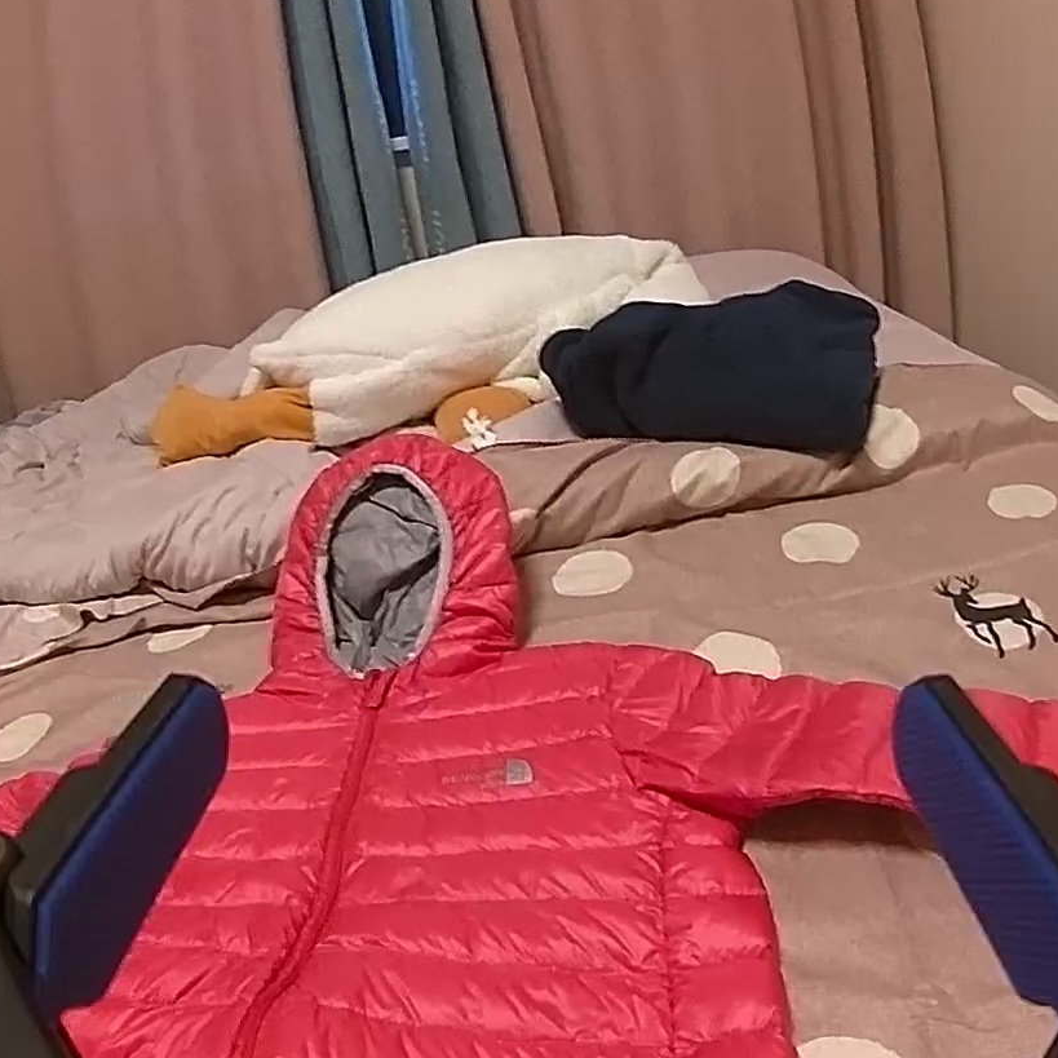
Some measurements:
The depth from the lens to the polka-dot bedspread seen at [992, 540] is 59.2 cm.
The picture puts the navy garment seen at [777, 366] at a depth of 73.7 cm.
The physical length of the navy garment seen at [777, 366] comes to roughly 32.7 cm.
